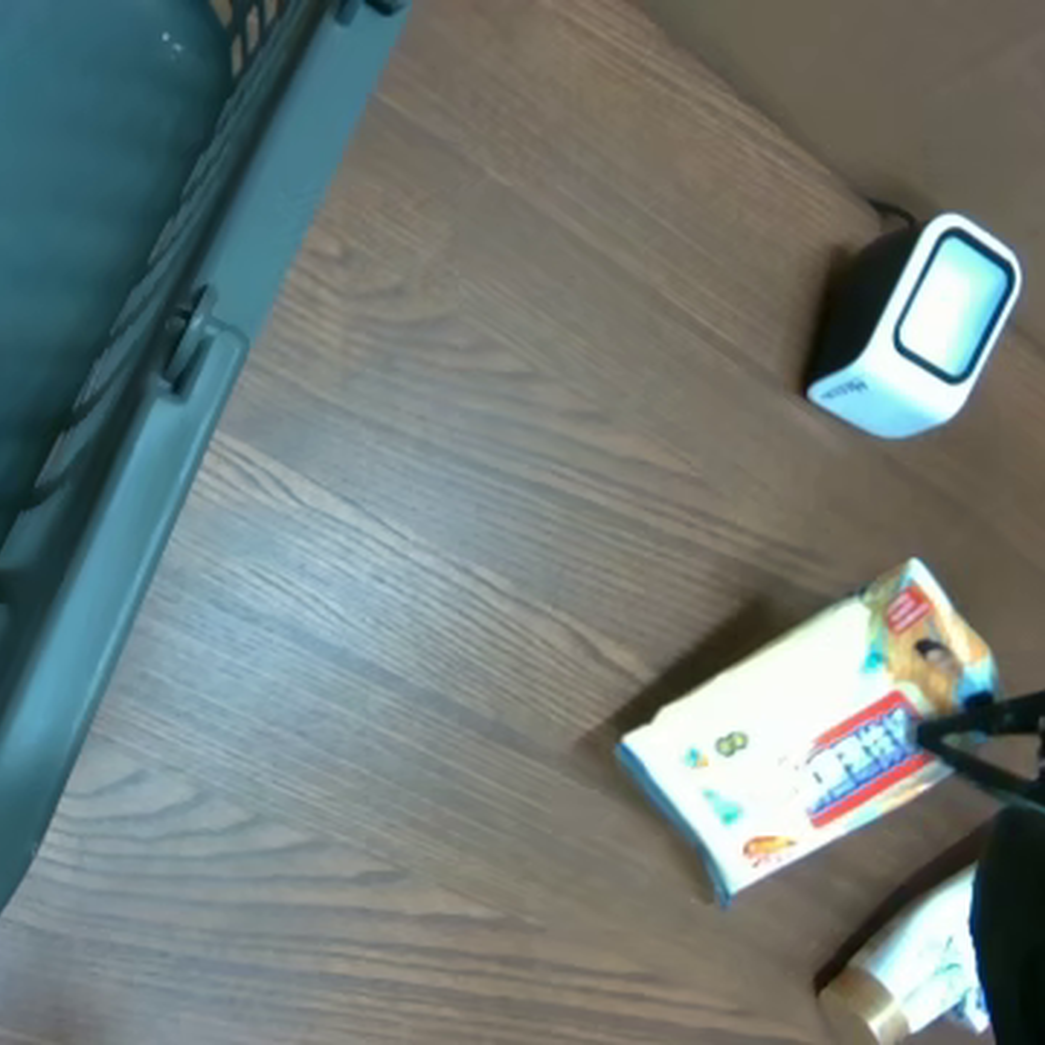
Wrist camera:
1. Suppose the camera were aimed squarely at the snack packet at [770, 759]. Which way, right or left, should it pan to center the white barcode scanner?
right
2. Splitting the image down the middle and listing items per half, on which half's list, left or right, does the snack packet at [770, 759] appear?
right
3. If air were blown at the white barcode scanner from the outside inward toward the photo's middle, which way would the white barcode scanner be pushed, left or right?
left
